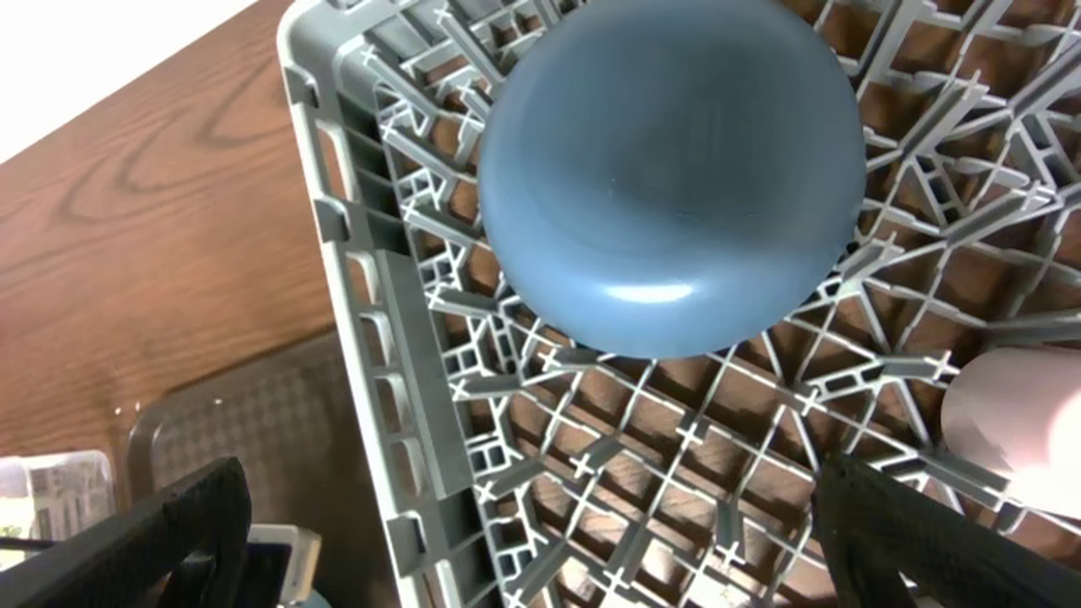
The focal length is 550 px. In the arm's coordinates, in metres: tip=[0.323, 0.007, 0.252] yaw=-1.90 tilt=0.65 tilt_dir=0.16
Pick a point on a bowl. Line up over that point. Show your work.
Bowl: pixel (669, 176)
Where the gripper would land: (676, 415)
Gap right in the image ≈ 0.009 m
Gap up in the image ≈ 0.111 m
Image right, in the arm's axes = (cos(yaw), sin(yaw)) = (cos(-1.90), sin(-1.90)) = (-0.323, -0.946)
Image up, in the arm's axes = (-sin(yaw), cos(yaw)) = (0.946, -0.323)
Move = gap right × image right + gap up × image up = 0.009 × (-0.323, -0.946) + 0.111 × (0.946, -0.323) = (0.102, -0.044) m
Goal = tip + move = (0.323, 0.007) + (0.102, -0.044) = (0.425, -0.037) m
Length of the move = √(0.102² + (-0.044)²) = 0.111 m
Lined up before the move (within 0.02 m)? 0.111 ≥ 0.02, so no
